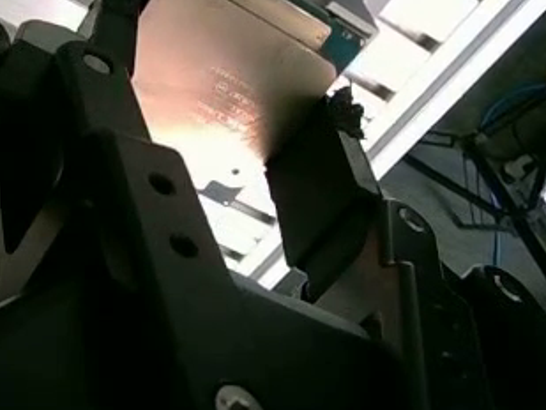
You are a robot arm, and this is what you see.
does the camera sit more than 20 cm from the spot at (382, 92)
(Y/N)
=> Y
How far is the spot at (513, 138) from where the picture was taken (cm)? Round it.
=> 153 cm
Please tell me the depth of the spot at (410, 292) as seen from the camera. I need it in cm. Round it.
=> 10 cm
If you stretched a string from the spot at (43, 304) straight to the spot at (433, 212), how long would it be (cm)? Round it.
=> 171 cm
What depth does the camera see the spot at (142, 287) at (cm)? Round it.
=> 7 cm
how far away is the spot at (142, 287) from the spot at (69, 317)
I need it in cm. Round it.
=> 1 cm
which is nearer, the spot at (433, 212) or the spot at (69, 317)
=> the spot at (69, 317)
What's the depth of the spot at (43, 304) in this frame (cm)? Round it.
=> 7 cm
